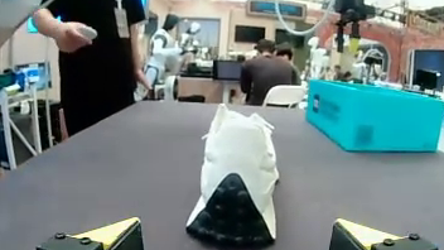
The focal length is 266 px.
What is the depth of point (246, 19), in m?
6.723
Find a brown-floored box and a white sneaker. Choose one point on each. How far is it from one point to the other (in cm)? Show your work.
Brown-floored box: pixel (378, 121), depth: about 55.0 cm
White sneaker: pixel (235, 177), depth: about 22.4 cm
Difference in the image plane: about 32.6 cm
Depth difference = 55.0 - 22.4 = 32.6 cm
Straight-line distance = sqrt(difference in the image plane^2 + depth difference^2) = sqrt(32.6^2 + 32.6^2) = 46.1 cm
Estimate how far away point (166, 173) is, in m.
0.403
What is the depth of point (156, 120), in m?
0.760
